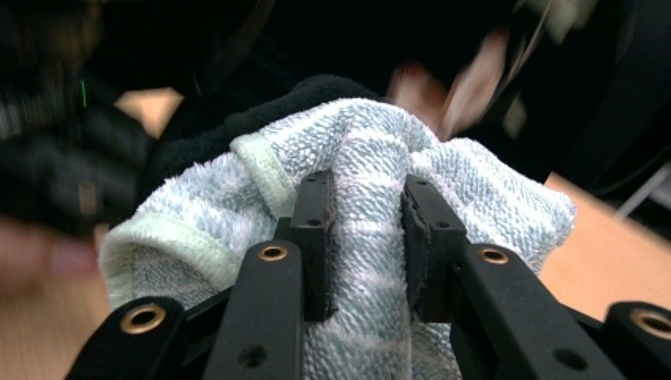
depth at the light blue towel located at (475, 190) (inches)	4.1
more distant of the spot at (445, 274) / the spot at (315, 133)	spot at (315, 133)
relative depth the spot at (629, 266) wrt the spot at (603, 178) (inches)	-40.3
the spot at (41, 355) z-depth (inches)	7.1
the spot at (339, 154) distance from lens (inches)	3.9
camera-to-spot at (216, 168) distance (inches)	3.8
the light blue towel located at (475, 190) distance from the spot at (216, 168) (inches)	3.0
